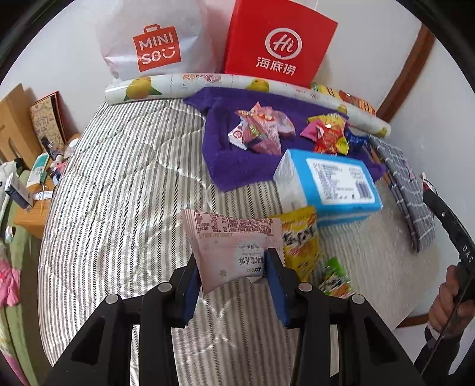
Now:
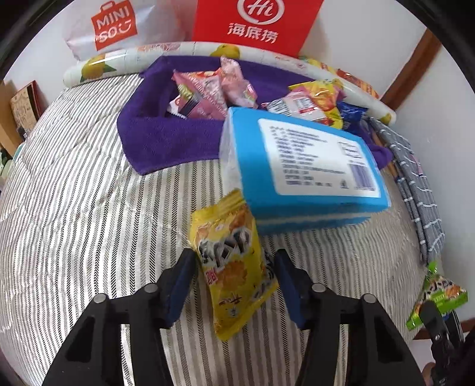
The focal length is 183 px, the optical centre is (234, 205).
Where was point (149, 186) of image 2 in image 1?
[231, 200]
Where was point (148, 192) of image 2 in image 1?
[232, 204]
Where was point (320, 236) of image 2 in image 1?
[338, 229]
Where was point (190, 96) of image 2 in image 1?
[257, 135]
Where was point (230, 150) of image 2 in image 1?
[293, 179]
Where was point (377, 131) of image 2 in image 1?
[374, 147]
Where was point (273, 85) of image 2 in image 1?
[295, 114]
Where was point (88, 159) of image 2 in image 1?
[167, 177]
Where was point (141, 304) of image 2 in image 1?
on the gripper
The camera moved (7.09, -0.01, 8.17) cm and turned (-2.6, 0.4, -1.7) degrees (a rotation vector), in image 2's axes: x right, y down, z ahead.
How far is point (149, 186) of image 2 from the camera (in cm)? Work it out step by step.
In image 1: (231, 200)
Lens distortion: too large to triangulate
Depth by eye ≈ 15.0 cm
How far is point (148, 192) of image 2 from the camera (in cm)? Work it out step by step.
In image 1: (232, 204)
Lens distortion: too large to triangulate
Depth by eye ≈ 14.8 cm
